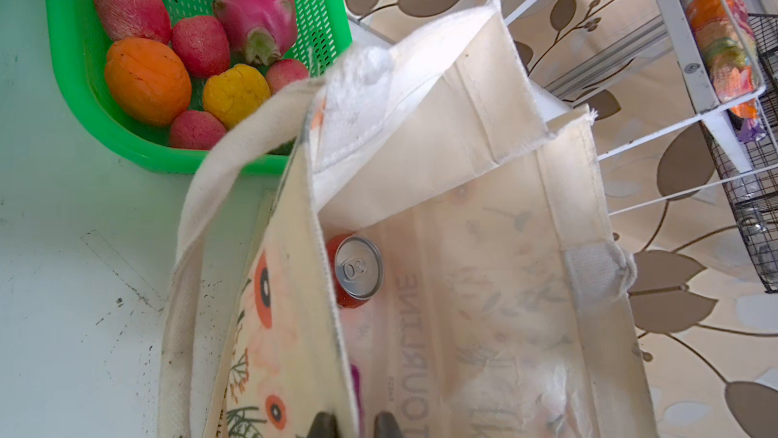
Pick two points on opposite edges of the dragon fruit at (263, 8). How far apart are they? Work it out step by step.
Real size ~ 8.1 cm
Endpoints: (216, 17), (294, 3)
Apparent size = sqrt((294 - 216)**2 + (17 - 3)**2) = 79 px
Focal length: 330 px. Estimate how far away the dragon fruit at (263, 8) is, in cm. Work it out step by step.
Distance = focal length * real size / apparent size = 330 * 8.1 / 79 = 33.8 cm
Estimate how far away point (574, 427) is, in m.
0.216
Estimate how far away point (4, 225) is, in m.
0.246
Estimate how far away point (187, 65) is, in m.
0.317
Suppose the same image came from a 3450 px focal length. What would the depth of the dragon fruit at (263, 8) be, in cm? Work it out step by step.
Distance = focal length * real size / apparent size = 3450 * 8.1 / 79 = 353.7 cm
